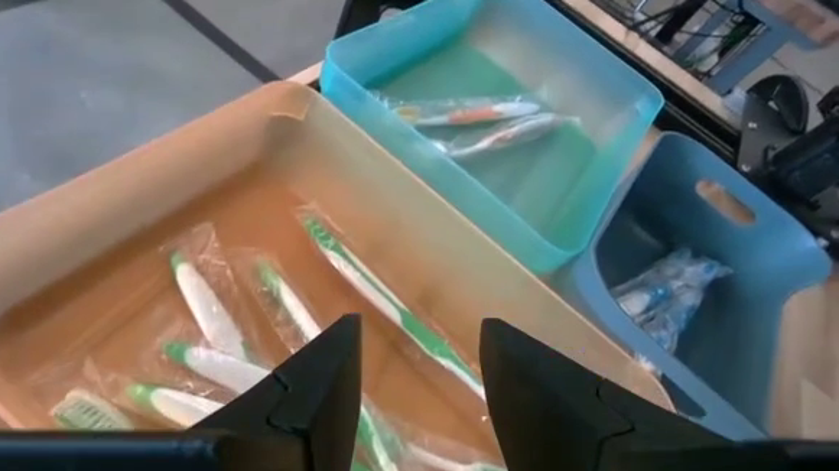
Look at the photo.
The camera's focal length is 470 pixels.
How far would the fingers have to move in a straight line to touch the dark blue bin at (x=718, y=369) (inches)?
about 12 inches
Robot, how far forward along the gripper's axis is the green toothbrush at (x=374, y=291) from your fingertips (inches)?
about 5 inches
Tell me whether the green toothbrush at (x=374, y=291) is left or right of the end effector.
left
